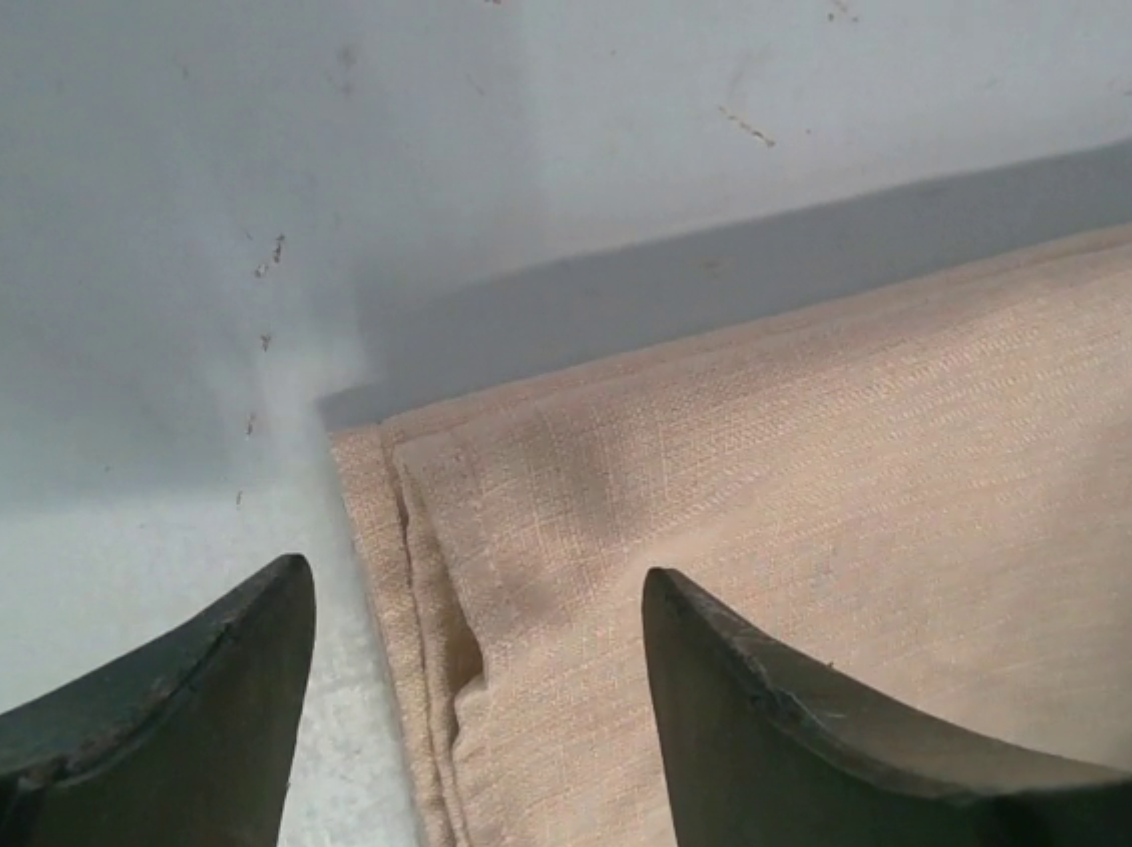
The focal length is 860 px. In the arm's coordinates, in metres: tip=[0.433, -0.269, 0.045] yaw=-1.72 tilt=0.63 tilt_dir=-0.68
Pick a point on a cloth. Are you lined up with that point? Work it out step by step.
Cloth: pixel (922, 461)
Going straight down, the gripper lands at: (432, 536)
Offset right in the picture ≈ 0.125 m
Offset up in the picture ≈ 0.001 m
Picture right, in the arm's axes = (cos(yaw), sin(yaw)) = (cos(-1.72), sin(-1.72)) = (-0.149, -0.989)
Picture up, in the arm's axes = (-sin(yaw), cos(yaw)) = (0.989, -0.149)
Move = offset right * picture right + offset up * picture up = 0.125 * (-0.149, -0.989) + 0.001 * (0.989, -0.149) = (-0.018, -0.124) m
Goal = tip + move = (0.433, -0.269) + (-0.018, -0.124) = (0.415, -0.393) m
Distance to move = sqrt((-0.018)^2 + (-0.124)^2) = 0.125 m
Lined up (within 0.02 m)? 0.125 >= 0.02, so no
